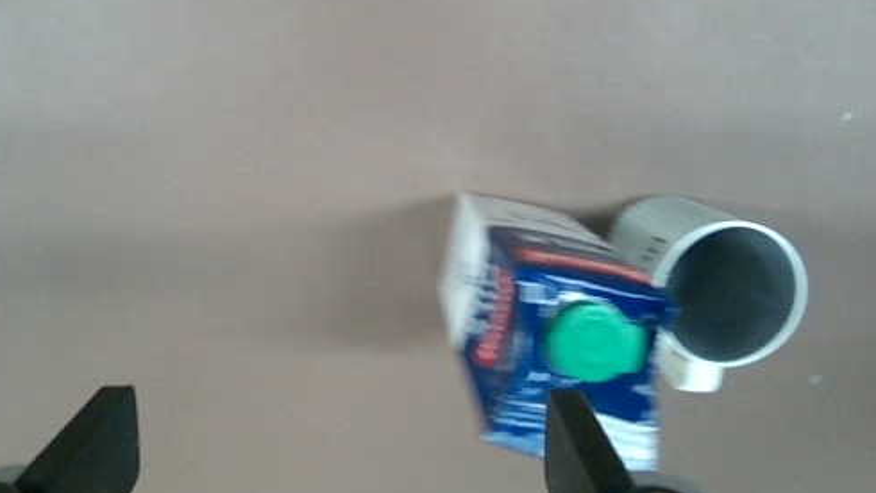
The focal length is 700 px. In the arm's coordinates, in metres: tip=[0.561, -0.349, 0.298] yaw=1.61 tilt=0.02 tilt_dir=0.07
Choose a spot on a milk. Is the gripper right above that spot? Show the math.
Milk: pixel (560, 342)
Spot straight below the gripper: (369, 213)
Offset right in the picture ≈ 0.076 m
Offset up in the picture ≈ -0.016 m
Picture right, in the arm's axes = (cos(yaw), sin(yaw)) = (cos(1.61), sin(1.61)) = (-0.039, 0.999)
Picture up, in the arm's axes = (-sin(yaw), cos(yaw)) = (-0.999, -0.039)
Move = offset right × picture right + offset up × picture up = 0.076 × (-0.039, 0.999) + (-0.016) × (-0.999, -0.039) = (0.013, 0.077) m
Goal = tip + move = (0.561, -0.349) + (0.013, 0.077) = (0.574, -0.272) m
Distance to move = √(0.013² + 0.077²) = 0.078 m
Lined up (within 0.02 m)? 0.078 ≥ 0.02, so no
